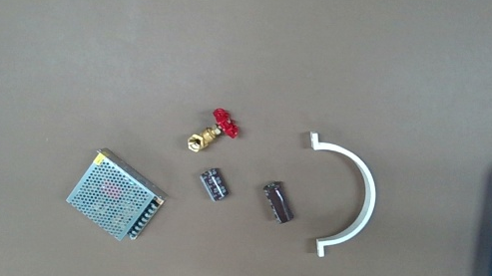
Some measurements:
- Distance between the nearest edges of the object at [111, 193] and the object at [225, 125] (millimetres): 82 mm
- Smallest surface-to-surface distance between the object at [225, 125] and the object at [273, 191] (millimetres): 91 mm
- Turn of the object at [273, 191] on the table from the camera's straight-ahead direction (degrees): 22°
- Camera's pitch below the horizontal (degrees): 85°
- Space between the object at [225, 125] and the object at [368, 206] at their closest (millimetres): 113 mm
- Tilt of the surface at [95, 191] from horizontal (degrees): 2°
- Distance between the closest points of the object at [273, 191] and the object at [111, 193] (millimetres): 154 mm
